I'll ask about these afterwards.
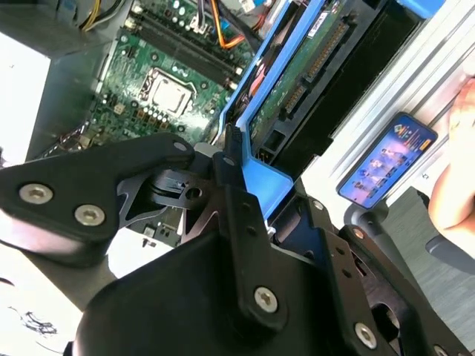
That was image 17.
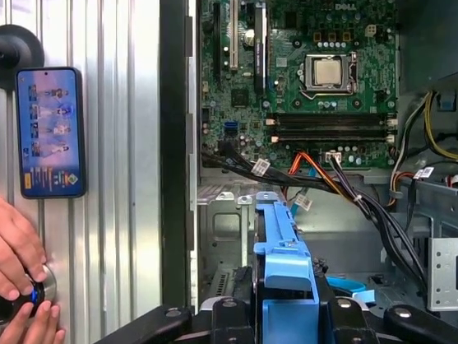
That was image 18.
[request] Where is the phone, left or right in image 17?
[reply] right
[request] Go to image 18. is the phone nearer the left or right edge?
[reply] left
